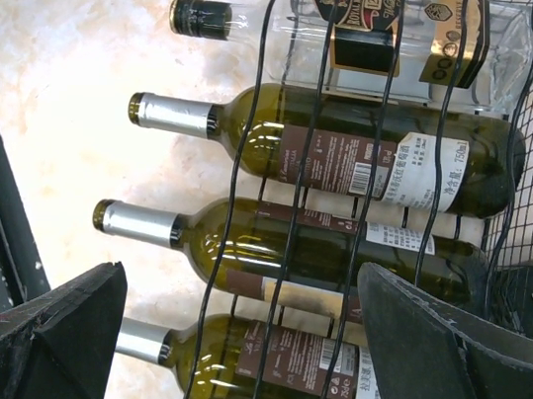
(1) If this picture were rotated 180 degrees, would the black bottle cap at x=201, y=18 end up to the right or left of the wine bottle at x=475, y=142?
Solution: right
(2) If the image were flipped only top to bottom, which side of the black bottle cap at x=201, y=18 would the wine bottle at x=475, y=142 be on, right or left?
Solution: right
